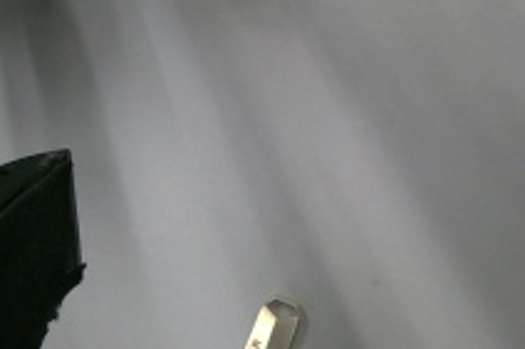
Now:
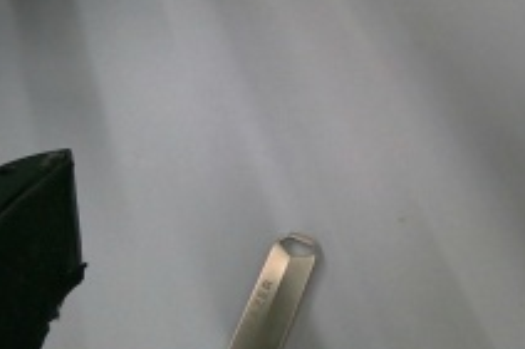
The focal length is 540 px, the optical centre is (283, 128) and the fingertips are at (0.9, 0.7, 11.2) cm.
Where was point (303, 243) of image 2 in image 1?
[287, 305]
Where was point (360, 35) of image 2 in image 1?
[340, 113]
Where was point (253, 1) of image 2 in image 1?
[248, 83]
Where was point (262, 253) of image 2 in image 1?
[252, 314]
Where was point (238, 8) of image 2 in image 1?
[234, 90]
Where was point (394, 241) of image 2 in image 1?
[368, 302]
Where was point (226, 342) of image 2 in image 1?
out of view
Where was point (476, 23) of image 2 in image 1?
[441, 100]
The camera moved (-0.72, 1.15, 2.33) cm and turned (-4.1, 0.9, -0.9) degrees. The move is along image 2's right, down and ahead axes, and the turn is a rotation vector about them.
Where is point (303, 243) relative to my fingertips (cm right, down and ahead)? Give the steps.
Same point in image 1: (287, 305)
Lens distortion: small
Without the rotation = (287, 305) rotated by (4.1, -0.9, 0.9) degrees = (276, 263)
Parallax in x = 276 − 303 = -27 px
Pixels from centre = 276 − 283 = -7 px
Depth = (focal length × move right − pixels from centre × move ahead) ÷ parallax = (540 × (-0.72) − (-7) × 2.33) ÷ (-27) = (-388.8 − (-16.31)) ÷ (-27) = -372.49 ÷ (-27) = 13.8 cm
Right of the camera = (x − centre x) × depth ÷ focal length = (303 − 283) × 13.8 ÷ 540 = 0.5 cm
Down from the camera = (y − centre y) × depth ÷ focal length = (243 − 128) × 13.8 ÷ 540 = 2.9 cm
From the fingertips = (right, down, depth) − fingertips = (0.5, 2.9, 13.8) − (0.9, 0.7, 11.2) = (-0.4, 2.2, 2.6) cm
Is that point where the fingertips would close? no
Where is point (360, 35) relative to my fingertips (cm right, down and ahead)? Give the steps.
Same point in image 1: (340, 113)
Lens distortion: small
Without the rotation = (340, 113) rotated by (4.1, -0.9, 0.9) degrees = (332, 75)
Parallax in y = 75 − 35 = 40 px
Pixels from centre = 75 − 128 = -53 px
Depth = (focal length × move down − pixels from centre × move ahead) ÷ parallax = (540 × 1.15 − (-53) × 2.33) ÷ 40 = (621 − (-123.49)) ÷ 40 = 744.49 ÷ 40 = 18.6 cm
Right of the camera = (x − centre x) × depth ÷ focal length = (360 − 283) × 18.6 ÷ 540 = 2.7 cm
Down from the camera = (y − centre y) × depth ÷ focal length = (35 − 128) × 18.6 ÷ 540 = -3.2 cm
From the fingertips = (right, down, depth) − fingertips = (2.7, -3.2, 18.6) − (0.9, 0.7, 11.2) = (1.8, -3.9, 7.4) cm
Is that point where the fingertips would close? no
